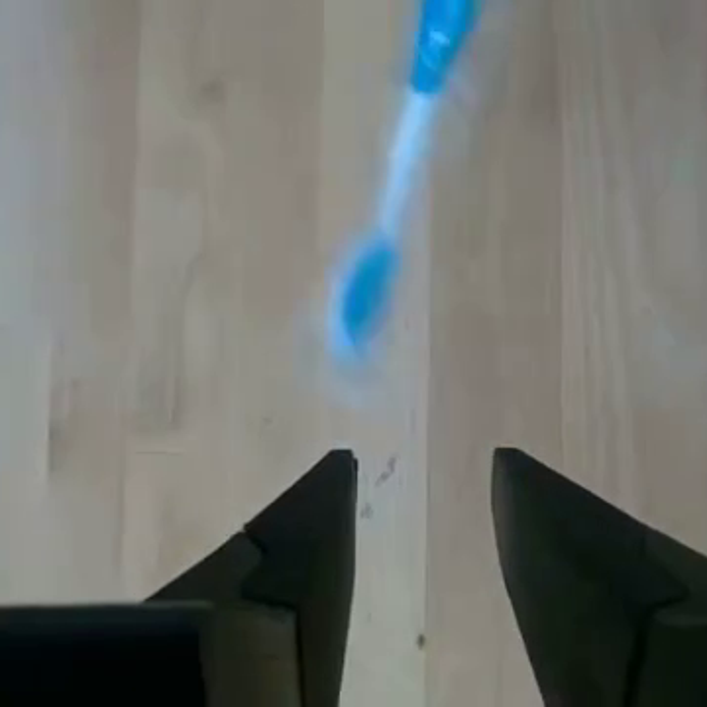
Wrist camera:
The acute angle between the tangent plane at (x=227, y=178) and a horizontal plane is 0°.
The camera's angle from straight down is 23°.
